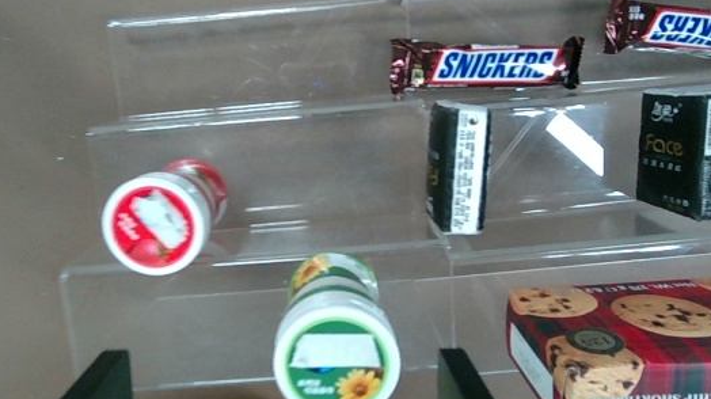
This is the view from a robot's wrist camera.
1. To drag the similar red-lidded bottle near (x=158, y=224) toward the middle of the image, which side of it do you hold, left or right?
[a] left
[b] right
b
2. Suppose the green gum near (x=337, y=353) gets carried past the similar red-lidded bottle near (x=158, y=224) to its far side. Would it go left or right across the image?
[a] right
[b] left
b
